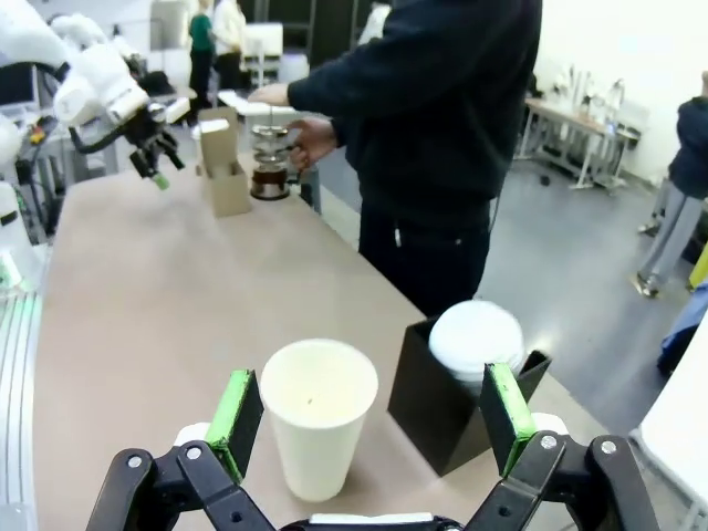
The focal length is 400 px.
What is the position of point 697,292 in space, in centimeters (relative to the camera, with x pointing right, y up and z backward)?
(177.3, -8.9, -152.9)

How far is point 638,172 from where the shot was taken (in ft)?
15.684

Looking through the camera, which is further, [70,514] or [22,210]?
[22,210]

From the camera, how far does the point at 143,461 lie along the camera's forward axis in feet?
0.269

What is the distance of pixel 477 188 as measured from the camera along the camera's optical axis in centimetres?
66.4

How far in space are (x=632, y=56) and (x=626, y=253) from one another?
11.938ft

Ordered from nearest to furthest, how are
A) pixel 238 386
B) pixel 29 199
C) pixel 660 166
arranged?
1. pixel 238 386
2. pixel 29 199
3. pixel 660 166

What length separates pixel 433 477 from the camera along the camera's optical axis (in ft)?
1.309

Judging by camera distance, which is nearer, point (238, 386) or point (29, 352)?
point (238, 386)

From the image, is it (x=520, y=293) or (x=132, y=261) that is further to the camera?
(x=520, y=293)

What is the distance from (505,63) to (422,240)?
0.348 meters

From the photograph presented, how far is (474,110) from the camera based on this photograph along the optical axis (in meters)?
0.600

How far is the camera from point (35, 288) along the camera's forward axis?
31.14 inches

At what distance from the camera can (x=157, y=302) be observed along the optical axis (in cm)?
59.7

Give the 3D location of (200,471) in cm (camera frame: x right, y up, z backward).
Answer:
(-3.6, -4.6, -8.3)

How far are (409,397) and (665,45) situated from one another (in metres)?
6.336

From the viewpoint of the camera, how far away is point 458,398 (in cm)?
34.0

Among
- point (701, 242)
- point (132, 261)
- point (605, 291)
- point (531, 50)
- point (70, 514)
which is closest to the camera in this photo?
point (70, 514)

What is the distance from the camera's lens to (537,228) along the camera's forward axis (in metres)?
3.104

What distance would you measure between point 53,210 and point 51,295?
2037mm

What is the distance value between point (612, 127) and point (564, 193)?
1.436 metres

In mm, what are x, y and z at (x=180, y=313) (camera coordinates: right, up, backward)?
(-268, -59, -584)

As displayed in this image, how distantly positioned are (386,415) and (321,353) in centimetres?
18.2
